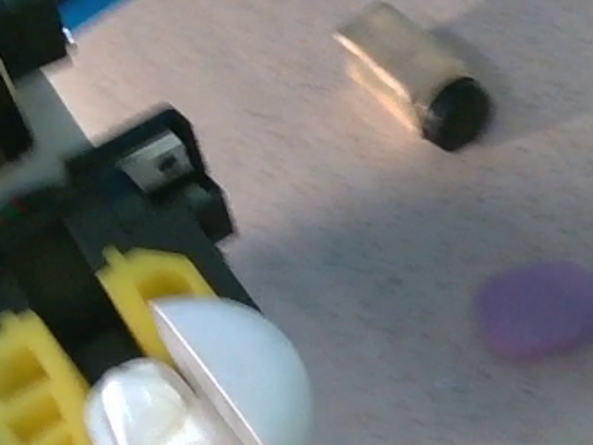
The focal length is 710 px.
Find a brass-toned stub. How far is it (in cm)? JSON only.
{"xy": [415, 85], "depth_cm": 39.5}
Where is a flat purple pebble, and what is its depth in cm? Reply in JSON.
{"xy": [541, 309], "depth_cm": 32.1}
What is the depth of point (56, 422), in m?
0.145
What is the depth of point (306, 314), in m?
0.386
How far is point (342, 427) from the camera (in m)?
0.345
